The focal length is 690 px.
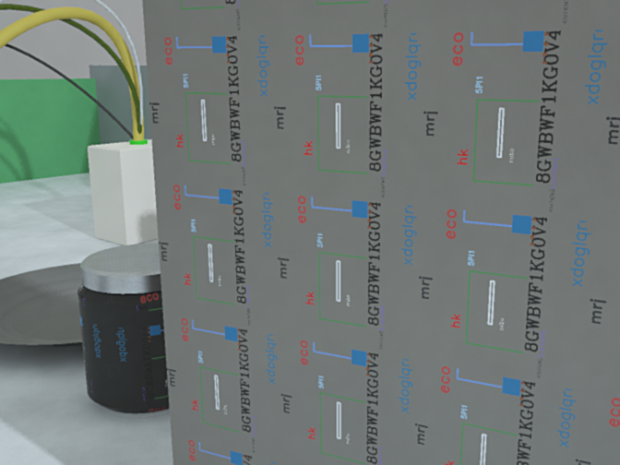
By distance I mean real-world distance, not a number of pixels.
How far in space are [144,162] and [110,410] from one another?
0.465m

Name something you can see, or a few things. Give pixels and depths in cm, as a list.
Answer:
- jar (124, 328): 43.7 cm

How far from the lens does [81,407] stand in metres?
0.468

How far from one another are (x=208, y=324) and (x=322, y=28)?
0.430 ft

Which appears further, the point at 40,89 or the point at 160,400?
the point at 40,89

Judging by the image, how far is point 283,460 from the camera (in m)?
0.291

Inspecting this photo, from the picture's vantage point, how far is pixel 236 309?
285 mm

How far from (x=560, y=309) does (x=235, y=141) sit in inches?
5.29

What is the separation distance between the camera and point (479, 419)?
0.803 feet

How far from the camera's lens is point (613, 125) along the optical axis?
20.3cm

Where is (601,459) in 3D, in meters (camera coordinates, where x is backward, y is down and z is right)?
(-0.227, 0.077, 0.098)

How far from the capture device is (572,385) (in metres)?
0.226

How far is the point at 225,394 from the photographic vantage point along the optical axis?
0.298 metres

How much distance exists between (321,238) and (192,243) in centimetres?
6.1

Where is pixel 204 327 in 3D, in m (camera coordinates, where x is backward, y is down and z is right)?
(-0.295, 0.040, -0.045)

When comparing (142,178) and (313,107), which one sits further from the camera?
(142,178)

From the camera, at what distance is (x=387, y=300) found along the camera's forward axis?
0.252 meters

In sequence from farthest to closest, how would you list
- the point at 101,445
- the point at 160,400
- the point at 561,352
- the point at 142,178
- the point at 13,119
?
the point at 13,119 → the point at 142,178 → the point at 160,400 → the point at 101,445 → the point at 561,352
